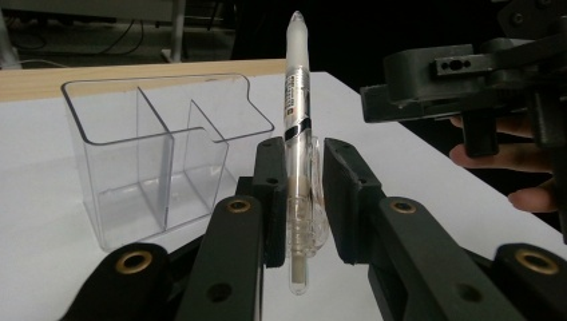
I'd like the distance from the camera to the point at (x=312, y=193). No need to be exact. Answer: That's 9 cm.
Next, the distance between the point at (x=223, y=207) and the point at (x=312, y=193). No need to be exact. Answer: Roughly 3 cm.
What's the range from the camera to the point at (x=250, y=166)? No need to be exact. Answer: It's roughly 24 cm from the lens.
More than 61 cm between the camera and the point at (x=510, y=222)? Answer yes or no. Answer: No.
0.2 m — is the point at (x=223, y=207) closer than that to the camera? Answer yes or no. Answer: Yes.
